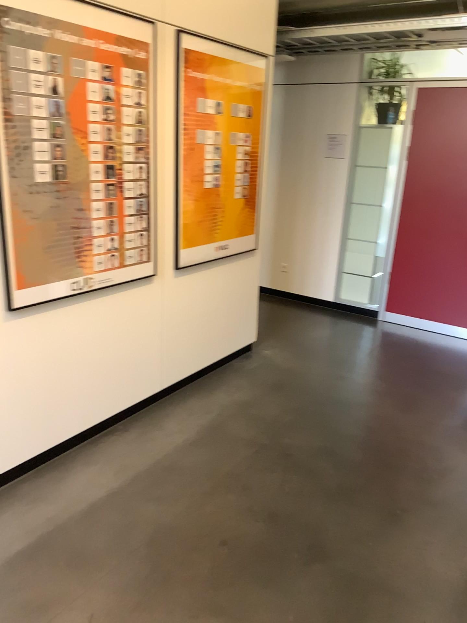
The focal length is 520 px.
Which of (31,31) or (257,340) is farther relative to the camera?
(257,340)

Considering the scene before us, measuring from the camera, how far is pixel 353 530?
2.25 meters

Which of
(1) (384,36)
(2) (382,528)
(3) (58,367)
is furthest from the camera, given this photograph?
(1) (384,36)

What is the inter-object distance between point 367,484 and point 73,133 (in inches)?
85.5

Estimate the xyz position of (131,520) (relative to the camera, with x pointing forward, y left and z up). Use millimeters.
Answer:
(2242, 438, -935)

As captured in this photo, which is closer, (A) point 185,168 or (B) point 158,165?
(B) point 158,165

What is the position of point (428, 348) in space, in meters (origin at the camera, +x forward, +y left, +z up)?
(4.37, -1.65, -0.37)

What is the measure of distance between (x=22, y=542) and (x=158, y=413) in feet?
3.83

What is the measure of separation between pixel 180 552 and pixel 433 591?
982 millimetres

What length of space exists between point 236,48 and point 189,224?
113 cm

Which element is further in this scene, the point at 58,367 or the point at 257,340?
the point at 257,340

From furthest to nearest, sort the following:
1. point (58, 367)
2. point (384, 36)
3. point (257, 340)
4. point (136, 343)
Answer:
point (257, 340)
point (384, 36)
point (136, 343)
point (58, 367)

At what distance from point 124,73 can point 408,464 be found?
246cm

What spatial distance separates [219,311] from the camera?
3.71 meters

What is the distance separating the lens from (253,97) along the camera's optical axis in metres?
3.48

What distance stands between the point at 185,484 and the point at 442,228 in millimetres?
3280

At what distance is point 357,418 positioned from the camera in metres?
3.20

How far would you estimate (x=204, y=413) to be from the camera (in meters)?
3.17

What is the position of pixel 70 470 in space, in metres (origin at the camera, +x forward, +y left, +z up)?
(2.56, 0.80, -0.82)

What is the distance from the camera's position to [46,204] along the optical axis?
2283 millimetres

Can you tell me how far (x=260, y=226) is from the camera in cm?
500

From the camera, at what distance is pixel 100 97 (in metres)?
2.41

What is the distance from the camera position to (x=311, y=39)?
3.65 m
